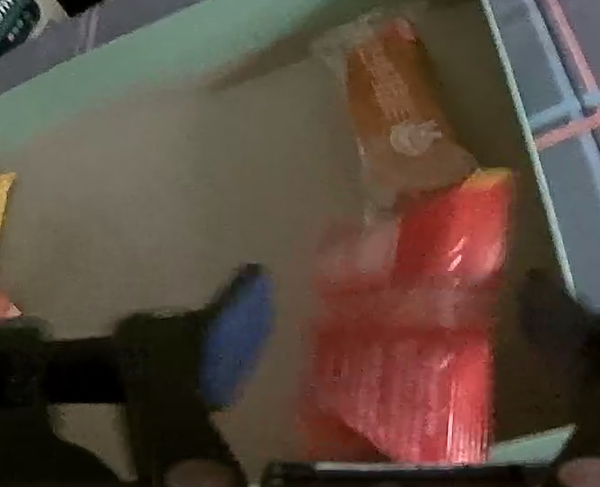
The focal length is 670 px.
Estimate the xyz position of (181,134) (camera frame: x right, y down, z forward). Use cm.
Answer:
(-6.7, -5.9, 36.5)

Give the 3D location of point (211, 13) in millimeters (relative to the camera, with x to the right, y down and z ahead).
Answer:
(-48, -117, 329)

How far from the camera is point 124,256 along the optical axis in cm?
33.9

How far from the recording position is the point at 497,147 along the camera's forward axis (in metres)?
0.259

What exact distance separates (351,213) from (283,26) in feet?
0.372

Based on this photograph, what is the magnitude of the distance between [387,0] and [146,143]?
158 mm

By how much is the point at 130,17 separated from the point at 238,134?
19.2 cm

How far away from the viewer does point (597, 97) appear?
257 mm

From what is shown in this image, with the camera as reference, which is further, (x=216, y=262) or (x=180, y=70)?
(x=180, y=70)

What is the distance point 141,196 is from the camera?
354mm

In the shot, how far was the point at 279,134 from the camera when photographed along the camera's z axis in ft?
1.080

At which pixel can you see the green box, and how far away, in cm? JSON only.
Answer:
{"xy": [207, 31], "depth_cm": 33.8}

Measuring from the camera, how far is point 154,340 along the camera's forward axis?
89 mm

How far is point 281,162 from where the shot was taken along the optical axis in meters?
0.319

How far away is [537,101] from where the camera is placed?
27.1cm

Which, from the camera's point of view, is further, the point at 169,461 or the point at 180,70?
the point at 180,70

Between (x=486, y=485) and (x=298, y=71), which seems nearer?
(x=486, y=485)
